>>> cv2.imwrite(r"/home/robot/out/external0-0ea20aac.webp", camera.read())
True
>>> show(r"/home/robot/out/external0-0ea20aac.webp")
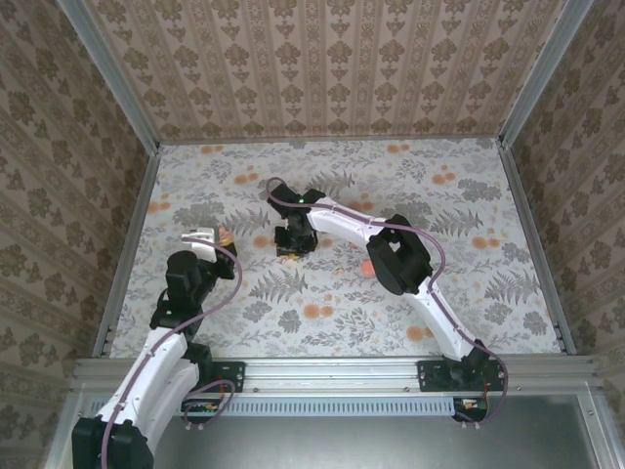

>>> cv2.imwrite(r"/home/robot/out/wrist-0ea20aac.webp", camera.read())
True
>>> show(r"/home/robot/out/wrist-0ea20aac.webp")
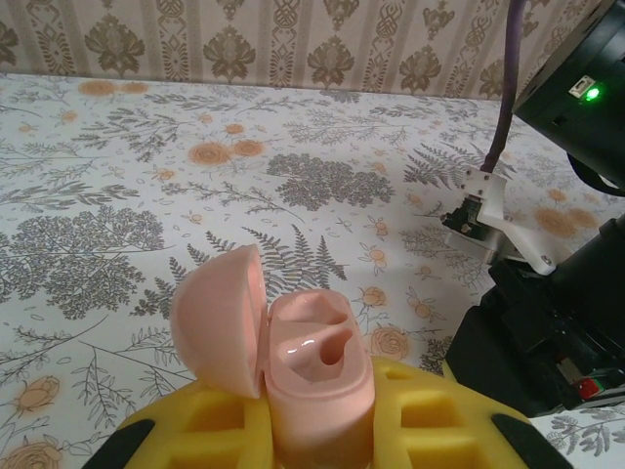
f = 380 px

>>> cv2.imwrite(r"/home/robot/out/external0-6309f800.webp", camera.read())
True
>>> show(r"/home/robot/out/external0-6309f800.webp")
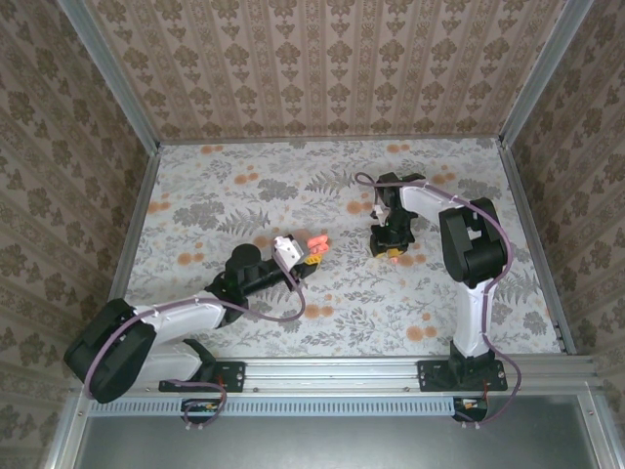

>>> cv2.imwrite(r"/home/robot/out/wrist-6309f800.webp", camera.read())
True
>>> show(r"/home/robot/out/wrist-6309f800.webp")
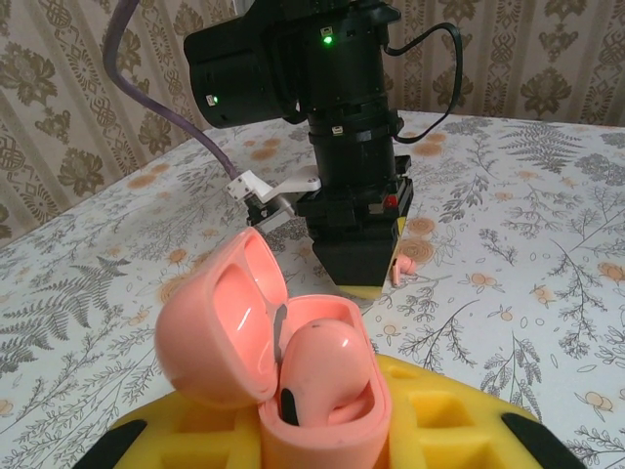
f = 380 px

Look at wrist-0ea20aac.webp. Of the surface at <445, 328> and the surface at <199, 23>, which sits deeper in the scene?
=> the surface at <199, 23>
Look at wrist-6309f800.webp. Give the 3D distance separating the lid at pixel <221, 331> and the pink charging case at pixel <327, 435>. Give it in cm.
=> approx. 2.1 cm
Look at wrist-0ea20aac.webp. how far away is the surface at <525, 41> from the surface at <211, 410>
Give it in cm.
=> approx. 69.5 cm
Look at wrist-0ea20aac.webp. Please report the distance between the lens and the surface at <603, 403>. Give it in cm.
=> approx. 17.2 cm
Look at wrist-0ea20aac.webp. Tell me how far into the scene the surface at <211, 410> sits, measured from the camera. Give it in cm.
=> approx. 7.0 cm
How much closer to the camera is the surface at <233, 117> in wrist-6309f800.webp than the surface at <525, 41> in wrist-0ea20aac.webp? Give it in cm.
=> 31.2 cm
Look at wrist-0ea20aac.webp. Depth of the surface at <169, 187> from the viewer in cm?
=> approx. 34.7 cm
